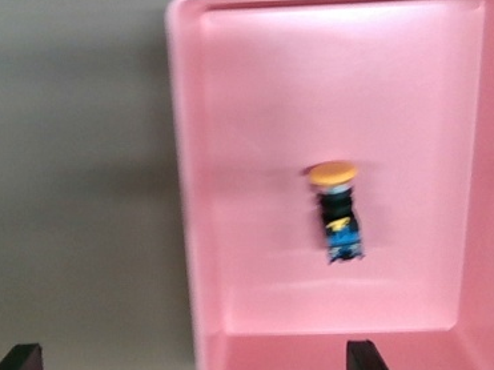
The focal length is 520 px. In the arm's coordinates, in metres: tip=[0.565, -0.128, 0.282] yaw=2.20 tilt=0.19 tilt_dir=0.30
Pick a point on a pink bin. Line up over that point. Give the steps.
Pink bin: at (429, 84)
Spot straight below the gripper: (233, 137)
Offset right in the image ≈ 0.158 m
Offset up in the image ≈ 0.044 m
Image right, in the arm's axes = (cos(yaw), sin(yaw)) = (cos(2.20), sin(2.20)) = (-0.589, 0.808)
Image up, in the arm's axes = (-sin(yaw), cos(yaw)) = (-0.808, -0.589)
Move = offset right × image right + offset up × image up = 0.158 × (-0.589, 0.808) + 0.044 × (-0.808, -0.589) = (-0.129, 0.102) m
Target = tip + move = (0.565, -0.128) + (-0.129, 0.102) = (0.436, -0.026) m
Length of the move = √((-0.129)² + 0.102²) = 0.164 m
Lined up before moving (within 0.02 m)? 0.164 ≥ 0.02, so no
